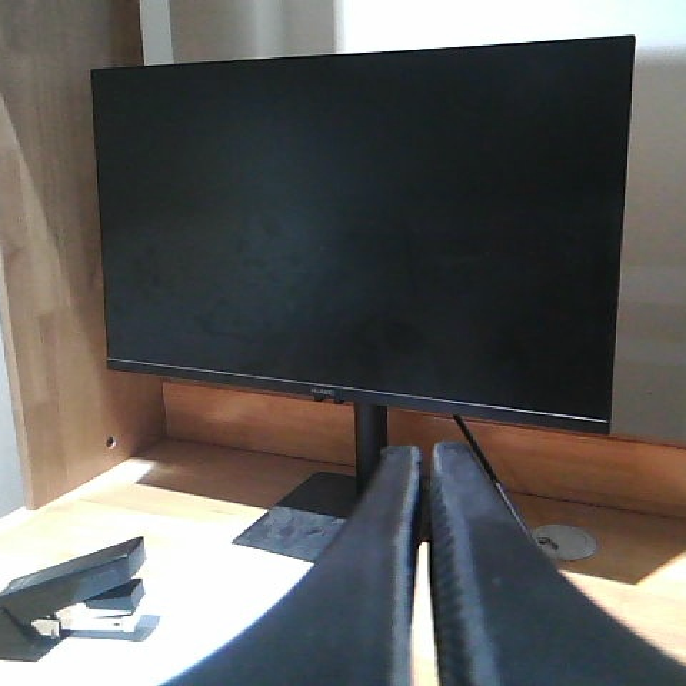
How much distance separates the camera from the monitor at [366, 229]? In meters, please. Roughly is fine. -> ~0.63 m
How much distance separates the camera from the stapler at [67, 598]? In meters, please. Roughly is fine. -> ~0.54 m
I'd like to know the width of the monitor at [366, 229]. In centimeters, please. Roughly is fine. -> ~31 cm
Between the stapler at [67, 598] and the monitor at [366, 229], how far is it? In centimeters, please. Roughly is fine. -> ~38 cm
